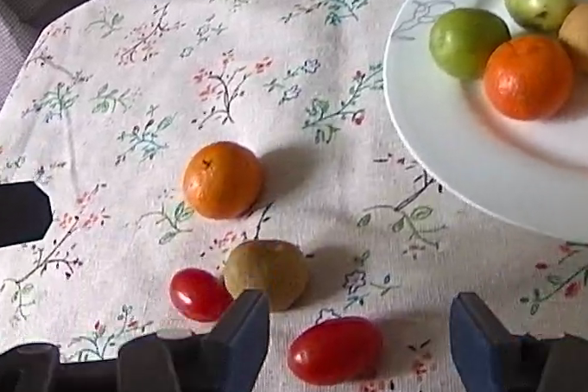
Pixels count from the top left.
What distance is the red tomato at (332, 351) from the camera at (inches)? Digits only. 7.6
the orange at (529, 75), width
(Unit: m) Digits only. 0.033
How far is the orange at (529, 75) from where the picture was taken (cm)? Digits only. 22.1
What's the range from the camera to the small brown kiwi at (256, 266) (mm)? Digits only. 218
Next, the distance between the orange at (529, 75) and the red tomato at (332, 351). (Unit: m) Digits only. 0.116
